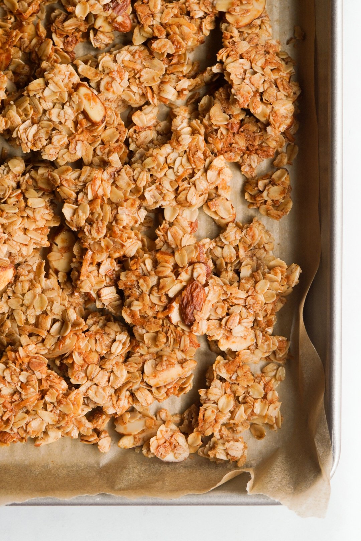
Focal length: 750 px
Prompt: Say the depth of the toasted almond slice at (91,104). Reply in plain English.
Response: I'd say 36.2 cm.

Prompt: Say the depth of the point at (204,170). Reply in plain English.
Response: I'd say 36.9 cm.

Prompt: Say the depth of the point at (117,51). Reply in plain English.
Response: I'd say 37.2 cm.

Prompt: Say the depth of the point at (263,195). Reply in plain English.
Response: I'd say 37.3 cm.

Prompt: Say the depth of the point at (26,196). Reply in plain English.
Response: I'd say 37.0 cm.

